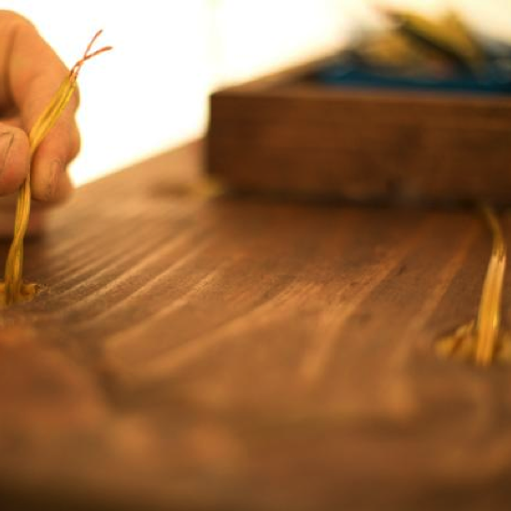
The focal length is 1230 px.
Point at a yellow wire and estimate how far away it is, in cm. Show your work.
Pixel: (25, 188)
Edges: (5, 302), (96, 33)
Size in the image = sqrt((96 - 5)**2 + (302 - 33)**2) = 284 px
Physical size ~ 7.8 cm
Distance = focal length * physical size / size in the image = 1230 * 7.8 / 284 = 33.8 cm
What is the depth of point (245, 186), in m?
0.476
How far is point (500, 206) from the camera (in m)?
0.446
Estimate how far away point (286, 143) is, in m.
0.467
